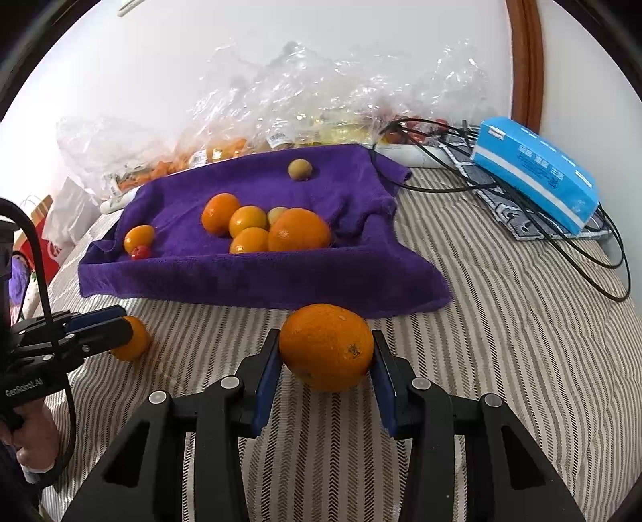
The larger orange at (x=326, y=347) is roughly 4 cm across.
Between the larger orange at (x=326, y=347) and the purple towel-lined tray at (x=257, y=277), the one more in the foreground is the larger orange.
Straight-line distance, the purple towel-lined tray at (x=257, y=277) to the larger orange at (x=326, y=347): 8 cm.
